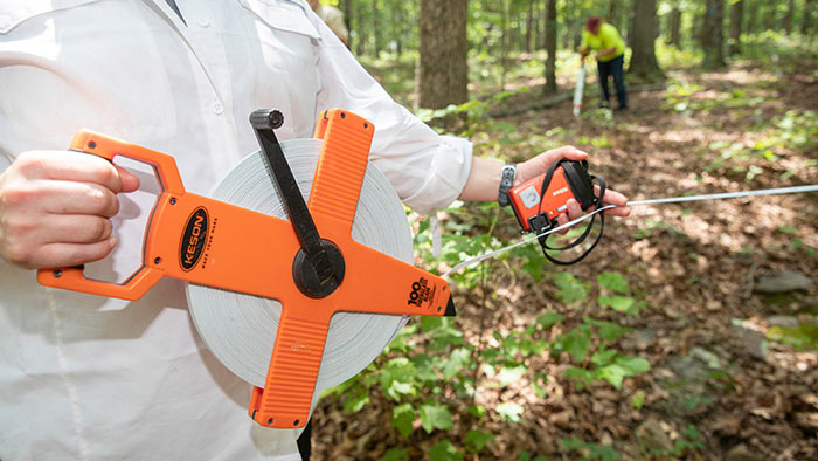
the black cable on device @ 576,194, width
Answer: 84mm
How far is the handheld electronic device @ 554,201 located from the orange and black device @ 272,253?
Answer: 368mm
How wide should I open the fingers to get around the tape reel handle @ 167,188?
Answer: 123mm
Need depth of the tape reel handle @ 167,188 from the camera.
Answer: 443mm
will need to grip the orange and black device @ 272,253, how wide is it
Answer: 294mm
